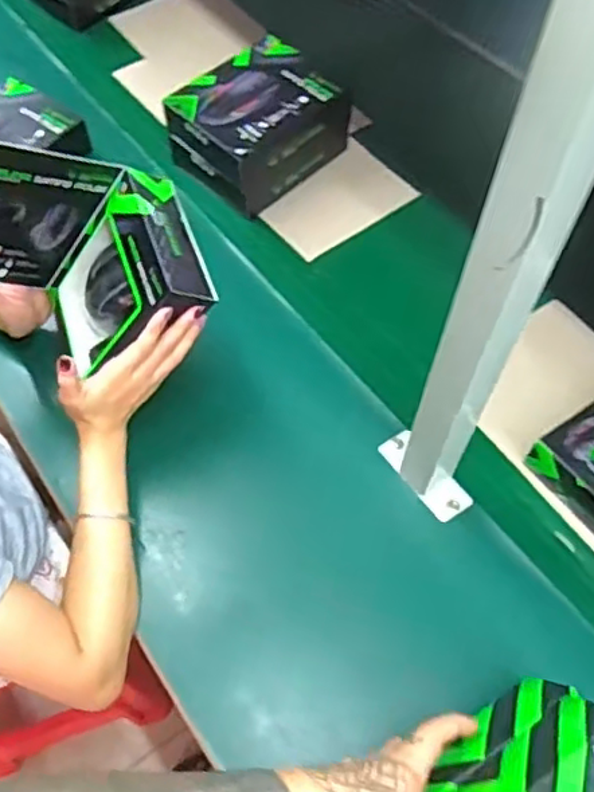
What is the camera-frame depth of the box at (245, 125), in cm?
96.9
